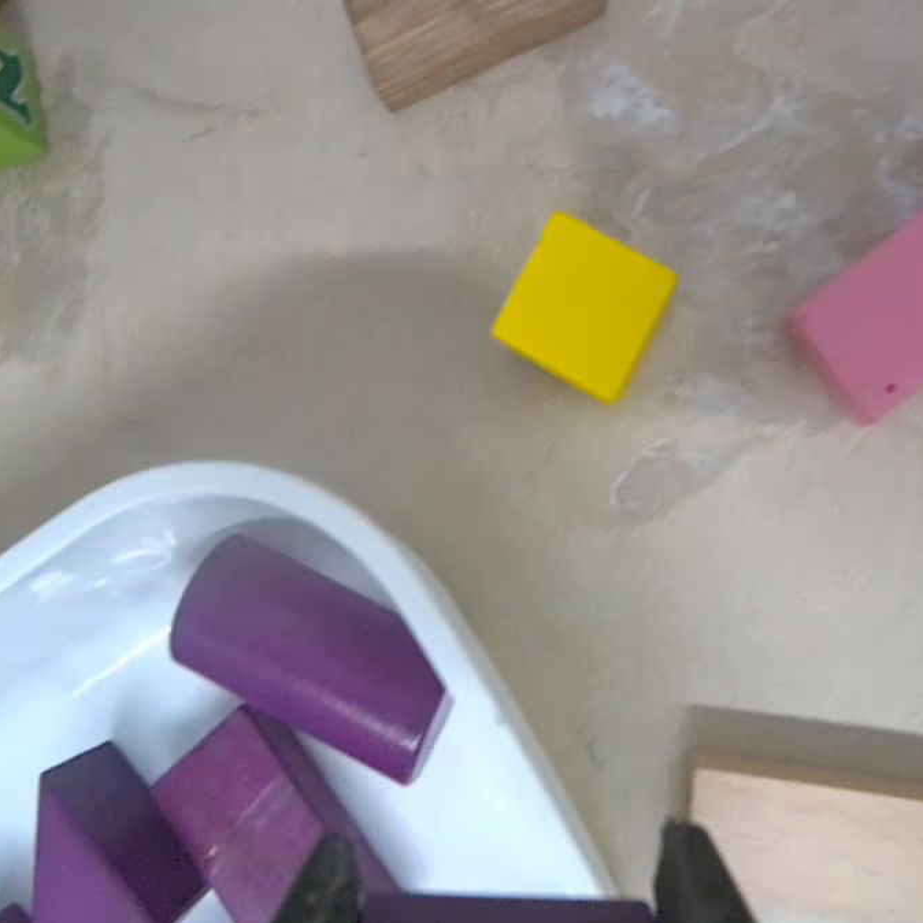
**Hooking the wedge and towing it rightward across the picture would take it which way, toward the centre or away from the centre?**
Toward the centre.

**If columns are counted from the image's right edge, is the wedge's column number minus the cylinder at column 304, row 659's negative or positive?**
Positive.

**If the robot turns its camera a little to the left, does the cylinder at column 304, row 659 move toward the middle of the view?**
Yes.

